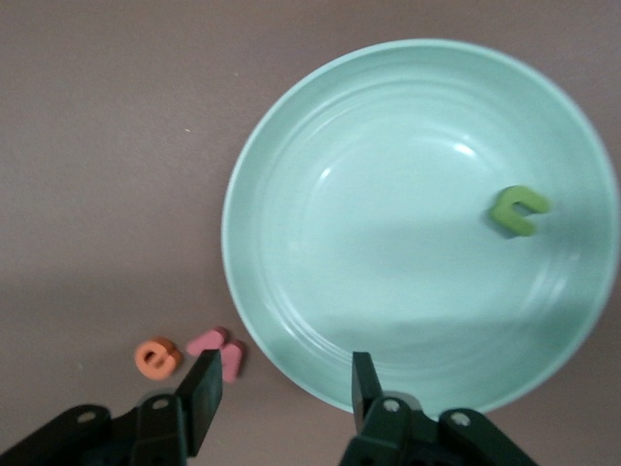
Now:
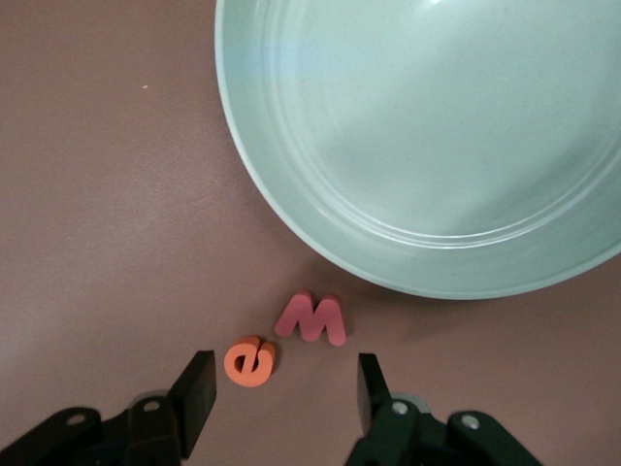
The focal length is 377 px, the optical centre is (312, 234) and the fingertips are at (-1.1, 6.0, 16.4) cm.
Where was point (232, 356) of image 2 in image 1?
[145, 349]
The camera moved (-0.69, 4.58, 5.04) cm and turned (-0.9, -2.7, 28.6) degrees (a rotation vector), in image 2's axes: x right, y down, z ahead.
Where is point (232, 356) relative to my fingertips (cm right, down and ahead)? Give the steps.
Same point in image 1: (145, 349)
Lens distortion: small
Corrected for the turn = (145, 349) rotated by (0.9, 2.7, -28.6) degrees = (238, 401)
Disparity in y = 401 - 356 = 45 px
Pixels from centre = 401 - 234 = 167 px
Depth = (focal length × move down - pixels from centre × move ahead) / disparity = (377 × 4.58 - 167 × 5.04) / 45 = (1726.66 - 841.68) / 45 = 884.98 / 45 = 19.7 cm
Right of the camera = (x - centre x) × depth / focal length = (232 - 312) × 19.7 / 377 = -4.2 cm
Down from the camera = (y - centre y) × depth / focal length = (356 - 234) × 19.7 / 377 = 6.4 cm
Offset = (right, down, depth) - fingertips = (-4.2, 6.4, 19.7) - (-1.1, 6.0, 16.4) = (-3.1, 0.4, 3.3) cm
Between the fingers? no
